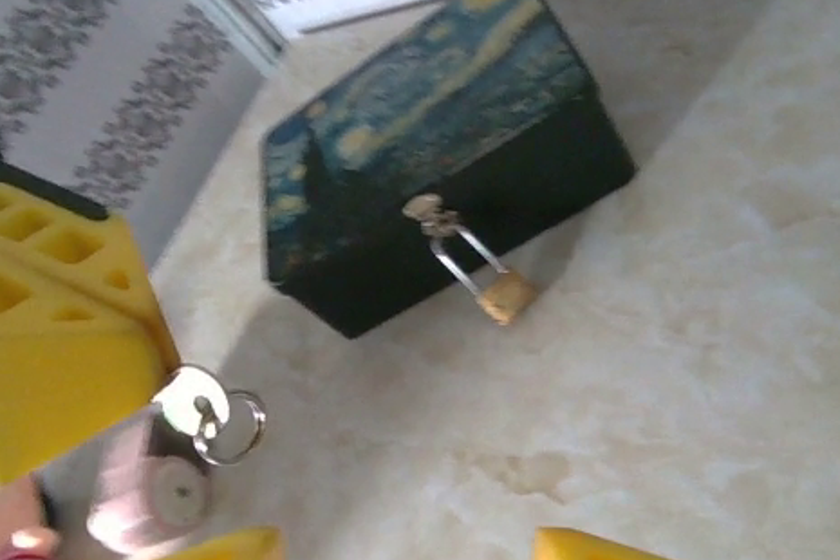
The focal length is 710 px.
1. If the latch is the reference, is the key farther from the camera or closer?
closer
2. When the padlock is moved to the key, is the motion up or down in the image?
down
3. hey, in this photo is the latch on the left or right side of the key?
right
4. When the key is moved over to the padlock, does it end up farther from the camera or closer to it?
farther
